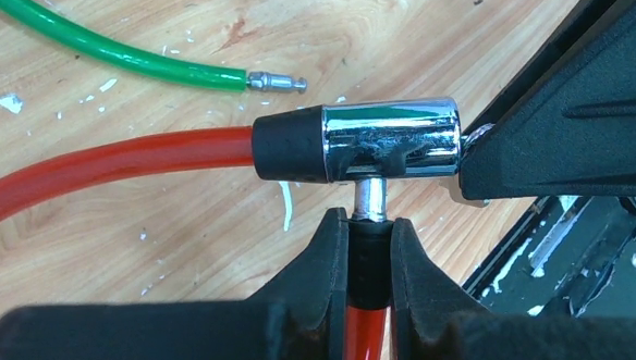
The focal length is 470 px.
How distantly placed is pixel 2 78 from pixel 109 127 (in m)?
0.050

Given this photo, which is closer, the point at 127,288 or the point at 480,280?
the point at 127,288

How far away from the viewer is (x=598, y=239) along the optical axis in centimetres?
32.8

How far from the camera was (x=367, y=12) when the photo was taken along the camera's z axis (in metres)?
0.307

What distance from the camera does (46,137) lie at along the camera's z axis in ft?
0.769

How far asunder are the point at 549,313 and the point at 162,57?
0.283 metres

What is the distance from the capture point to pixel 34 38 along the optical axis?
0.242 metres

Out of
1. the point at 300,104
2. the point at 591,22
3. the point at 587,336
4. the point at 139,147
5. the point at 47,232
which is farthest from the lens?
the point at 300,104

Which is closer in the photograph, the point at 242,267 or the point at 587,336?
the point at 587,336

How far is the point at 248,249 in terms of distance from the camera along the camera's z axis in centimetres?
25.1

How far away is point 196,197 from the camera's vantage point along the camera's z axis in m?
0.249

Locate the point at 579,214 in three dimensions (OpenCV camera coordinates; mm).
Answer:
(195, 26, 329)

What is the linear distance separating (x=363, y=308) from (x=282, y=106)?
16.8 cm

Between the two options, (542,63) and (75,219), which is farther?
(75,219)

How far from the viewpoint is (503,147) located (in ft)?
0.415

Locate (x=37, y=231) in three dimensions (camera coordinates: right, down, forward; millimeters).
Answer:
(-124, 23, 225)

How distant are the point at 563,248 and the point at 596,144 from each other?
227 mm

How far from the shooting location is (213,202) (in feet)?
0.824

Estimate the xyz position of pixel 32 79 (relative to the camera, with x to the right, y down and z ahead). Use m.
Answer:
(-0.134, -0.048, 0.238)

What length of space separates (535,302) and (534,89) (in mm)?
225

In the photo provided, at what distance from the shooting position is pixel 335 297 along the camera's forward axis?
0.276 ft

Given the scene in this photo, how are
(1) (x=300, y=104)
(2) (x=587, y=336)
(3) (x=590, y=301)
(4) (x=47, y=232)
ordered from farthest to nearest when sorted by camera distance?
(3) (x=590, y=301)
(1) (x=300, y=104)
(4) (x=47, y=232)
(2) (x=587, y=336)
